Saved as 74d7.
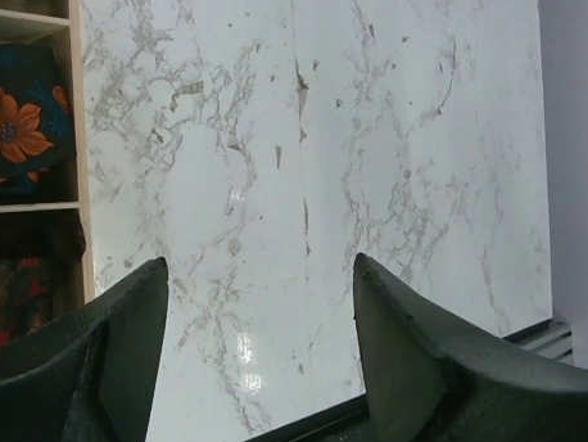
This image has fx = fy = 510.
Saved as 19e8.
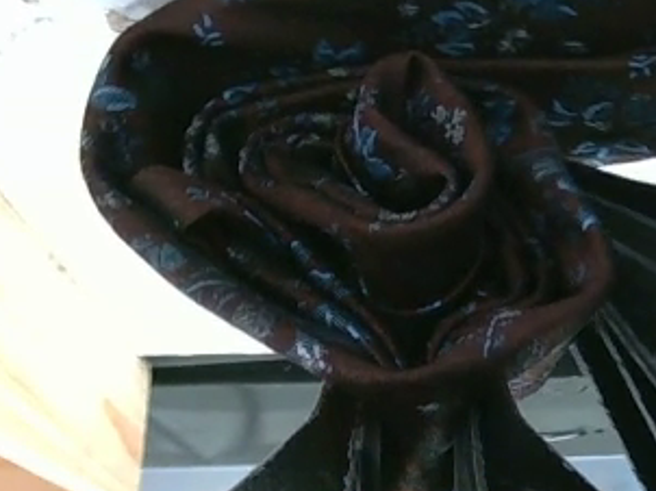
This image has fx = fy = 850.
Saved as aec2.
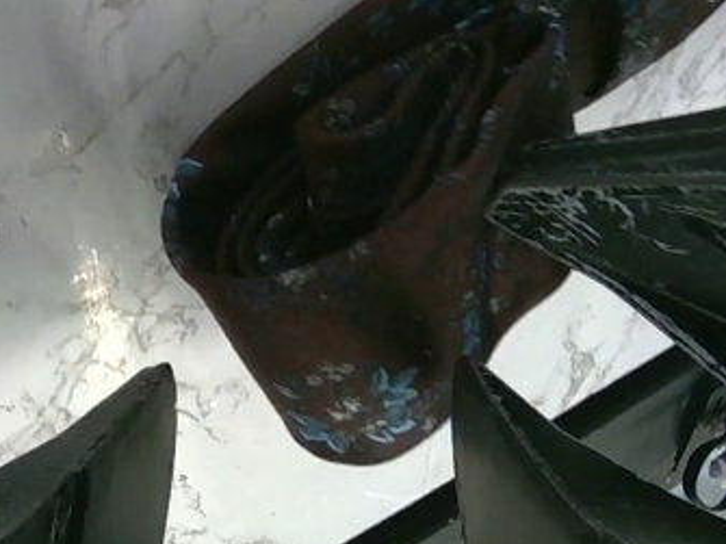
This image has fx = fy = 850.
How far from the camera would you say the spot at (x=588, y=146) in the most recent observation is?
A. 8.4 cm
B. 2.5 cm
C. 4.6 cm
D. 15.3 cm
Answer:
D
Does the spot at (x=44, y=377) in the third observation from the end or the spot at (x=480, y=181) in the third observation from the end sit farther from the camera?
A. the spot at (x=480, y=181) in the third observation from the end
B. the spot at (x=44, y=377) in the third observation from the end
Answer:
A
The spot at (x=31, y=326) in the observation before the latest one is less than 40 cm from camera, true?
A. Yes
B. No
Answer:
A
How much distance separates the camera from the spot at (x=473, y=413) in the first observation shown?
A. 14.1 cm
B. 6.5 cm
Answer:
B
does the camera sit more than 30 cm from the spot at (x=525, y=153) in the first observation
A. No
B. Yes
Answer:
B
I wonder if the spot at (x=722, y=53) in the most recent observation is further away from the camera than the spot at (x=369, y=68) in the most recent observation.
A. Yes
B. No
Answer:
A
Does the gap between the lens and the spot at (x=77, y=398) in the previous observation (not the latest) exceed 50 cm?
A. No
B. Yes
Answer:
A
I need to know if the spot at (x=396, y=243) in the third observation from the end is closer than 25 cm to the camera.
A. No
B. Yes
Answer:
A
